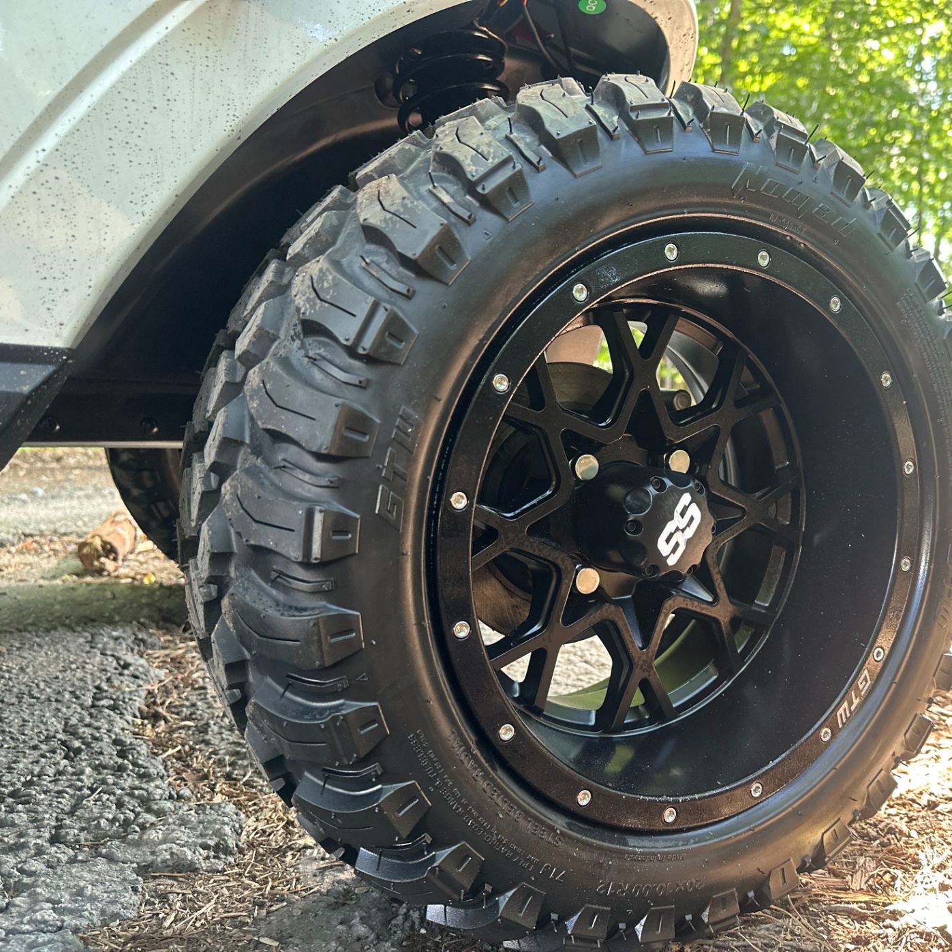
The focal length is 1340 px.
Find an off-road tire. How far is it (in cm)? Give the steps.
Pixel: (371, 501)
Endpoints: (443, 920), (600, 82)
Span in the image = √((600 - 443)² + (920 - 82)²) = 853 px
Actual span ≈ 54.1 cm
Distance = focal length · actual span / span in the image = 1340 · 54.1 / 853 = 85.0 cm
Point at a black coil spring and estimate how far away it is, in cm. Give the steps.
Pixel: (448, 75)
Endpoints: (397, 102), (505, 42)
Span in the image = √((505 - 397)² + (102 - 42)²) = 124 px
Actual span ≈ 9.5 cm
Distance = focal length · actual span / span in the image = 1340 · 9.5 / 124 = 102.7 cm
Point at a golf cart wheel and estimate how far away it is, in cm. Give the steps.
Pixel: (587, 514)
Endpoints: (502, 940), (679, 89)
Span in the image = √((679 - 502)² + (940 - 89)²) = 869 px
Actual span ≈ 60.7 cm
Distance = focal length · actual span / span in the image = 1340 · 60.7 / 869 = 93.6 cm
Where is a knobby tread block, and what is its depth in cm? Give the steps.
Pixel: (350, 313)
Endpoints: (298, 275), (407, 352)
Span in the image = √((407 - 298)² + (352 - 275)²) = 133 px
Actual span ≈ 8.1 cm
Distance = focal length · actual span / span in the image = 1340 · 8.1 / 133 = 81.6 cm
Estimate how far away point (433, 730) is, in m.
0.831
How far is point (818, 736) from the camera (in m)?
1.006
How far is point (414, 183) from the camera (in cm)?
84.6
